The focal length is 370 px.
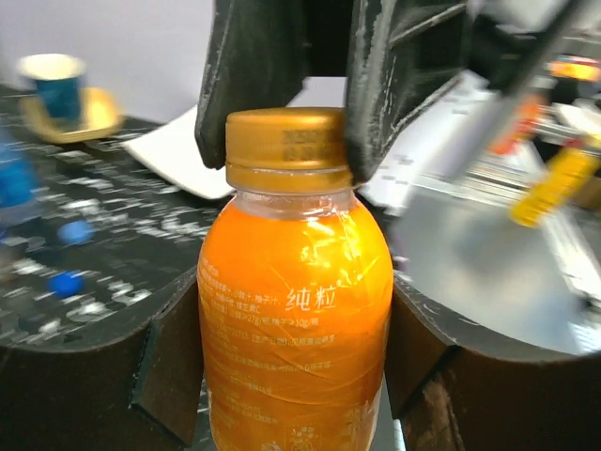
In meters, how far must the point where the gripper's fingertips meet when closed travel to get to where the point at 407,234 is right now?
0.583

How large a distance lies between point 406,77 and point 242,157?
64mm

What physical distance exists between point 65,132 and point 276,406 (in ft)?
2.352

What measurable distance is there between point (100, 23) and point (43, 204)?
1.214ft

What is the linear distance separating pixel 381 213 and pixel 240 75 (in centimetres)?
40.4

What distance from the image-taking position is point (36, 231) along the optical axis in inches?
20.74

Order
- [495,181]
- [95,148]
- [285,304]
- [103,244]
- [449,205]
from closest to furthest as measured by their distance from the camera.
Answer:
[285,304]
[103,244]
[95,148]
[449,205]
[495,181]

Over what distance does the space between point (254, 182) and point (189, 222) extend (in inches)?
21.01

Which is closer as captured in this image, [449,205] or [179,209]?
[179,209]

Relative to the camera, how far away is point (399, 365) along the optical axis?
0.242 feet

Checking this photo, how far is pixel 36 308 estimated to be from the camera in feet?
1.499

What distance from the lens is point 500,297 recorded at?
0.644 metres

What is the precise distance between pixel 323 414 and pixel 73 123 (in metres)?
0.727

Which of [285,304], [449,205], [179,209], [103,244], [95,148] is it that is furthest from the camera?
[449,205]

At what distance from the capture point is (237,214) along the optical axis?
0.103 metres

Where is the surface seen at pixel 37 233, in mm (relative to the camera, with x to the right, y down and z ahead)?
(-384, 7, 525)

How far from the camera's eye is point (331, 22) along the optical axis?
0.482ft

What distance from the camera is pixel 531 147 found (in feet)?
3.460

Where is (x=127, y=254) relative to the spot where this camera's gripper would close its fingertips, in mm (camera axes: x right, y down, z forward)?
(-255, 18, 387)

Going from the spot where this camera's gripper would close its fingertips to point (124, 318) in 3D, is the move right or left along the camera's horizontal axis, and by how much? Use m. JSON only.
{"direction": "left", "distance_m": 0.040}

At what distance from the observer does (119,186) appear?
2.028 feet

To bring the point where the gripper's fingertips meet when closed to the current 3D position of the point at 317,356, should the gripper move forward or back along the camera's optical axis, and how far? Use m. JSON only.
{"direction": "back", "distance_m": 0.053}

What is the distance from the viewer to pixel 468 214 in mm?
781

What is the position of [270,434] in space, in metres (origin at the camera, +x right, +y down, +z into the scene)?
(-0.009, 0.059, 0.105)

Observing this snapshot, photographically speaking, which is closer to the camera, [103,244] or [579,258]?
[103,244]

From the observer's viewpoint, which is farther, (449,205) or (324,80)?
(449,205)

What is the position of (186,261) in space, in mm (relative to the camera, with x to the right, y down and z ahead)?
(-173, 49, 550)
